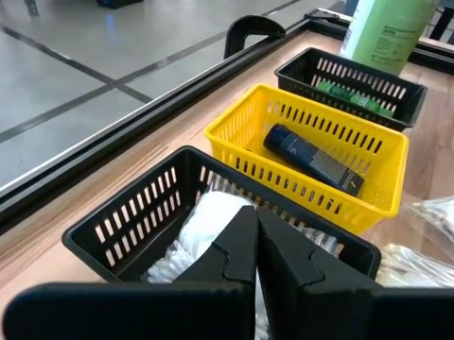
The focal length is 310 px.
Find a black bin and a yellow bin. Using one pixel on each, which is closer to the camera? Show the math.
Black bin: at (315, 66), depth ≈ 41.7 cm
Yellow bin: at (363, 144), depth ≈ 29.3 cm
Depths: 29.3 < 41.7
Answer: yellow bin
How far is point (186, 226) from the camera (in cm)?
20.8
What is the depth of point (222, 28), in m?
2.953
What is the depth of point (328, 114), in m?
0.297
